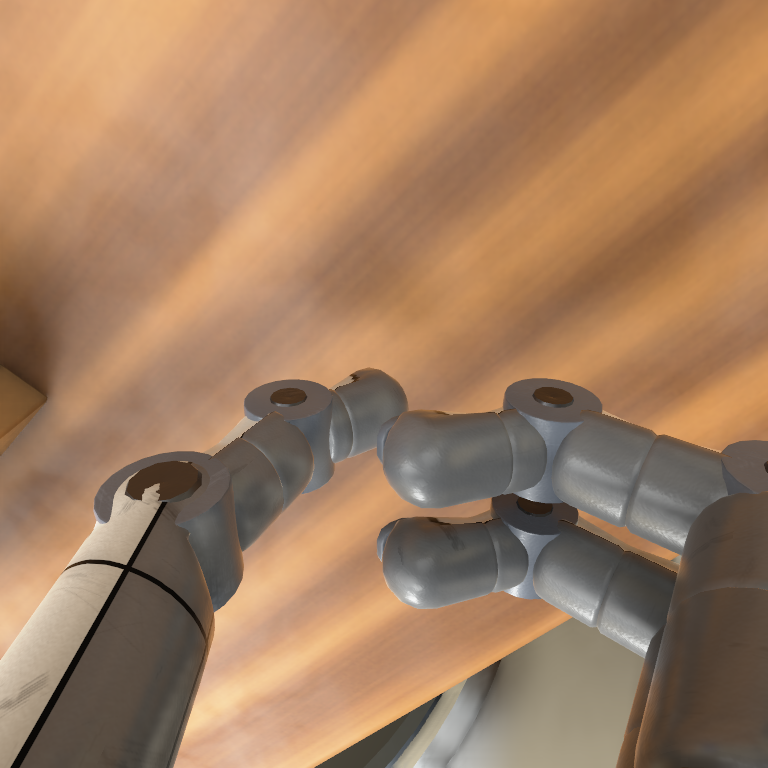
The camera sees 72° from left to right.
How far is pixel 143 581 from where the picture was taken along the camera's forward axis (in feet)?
0.212

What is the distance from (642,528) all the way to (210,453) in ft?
0.237

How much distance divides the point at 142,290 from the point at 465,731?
451 mm

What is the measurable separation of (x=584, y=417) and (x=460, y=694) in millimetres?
439

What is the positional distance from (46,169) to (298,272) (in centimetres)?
7.0

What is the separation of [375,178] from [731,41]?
90 mm

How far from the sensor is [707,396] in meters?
0.167

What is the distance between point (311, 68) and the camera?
12.7 cm

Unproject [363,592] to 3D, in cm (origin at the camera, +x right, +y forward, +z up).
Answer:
(-0.8, 20.6, -8.2)

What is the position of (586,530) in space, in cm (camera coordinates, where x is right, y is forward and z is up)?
(3.6, 9.3, -2.6)

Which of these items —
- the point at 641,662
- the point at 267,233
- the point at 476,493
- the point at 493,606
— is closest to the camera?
the point at 476,493

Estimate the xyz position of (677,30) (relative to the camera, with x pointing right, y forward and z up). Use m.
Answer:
(0.069, 0.123, 0.083)

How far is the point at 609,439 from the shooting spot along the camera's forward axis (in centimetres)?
8.0

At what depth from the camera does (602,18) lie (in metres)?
0.123

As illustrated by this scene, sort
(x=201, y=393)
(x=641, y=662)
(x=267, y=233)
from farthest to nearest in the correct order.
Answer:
(x=641, y=662)
(x=201, y=393)
(x=267, y=233)

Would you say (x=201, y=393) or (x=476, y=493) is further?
(x=201, y=393)

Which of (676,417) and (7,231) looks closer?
(7,231)

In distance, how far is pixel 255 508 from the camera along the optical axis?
0.089 meters

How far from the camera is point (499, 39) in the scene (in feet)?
0.408

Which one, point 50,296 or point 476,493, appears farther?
point 50,296

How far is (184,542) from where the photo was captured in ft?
0.239

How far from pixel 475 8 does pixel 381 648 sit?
22.2cm

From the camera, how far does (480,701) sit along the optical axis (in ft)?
1.473
